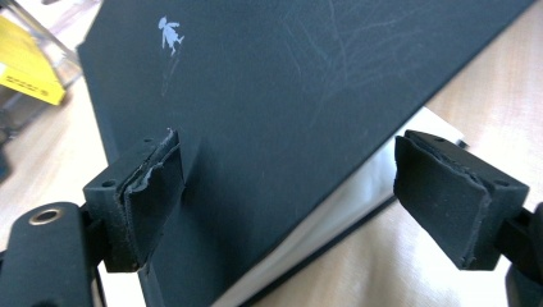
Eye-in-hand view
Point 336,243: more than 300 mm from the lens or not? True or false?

false

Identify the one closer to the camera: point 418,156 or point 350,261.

point 418,156

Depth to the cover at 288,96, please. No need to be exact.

approximately 76 mm

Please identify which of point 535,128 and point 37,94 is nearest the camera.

point 535,128

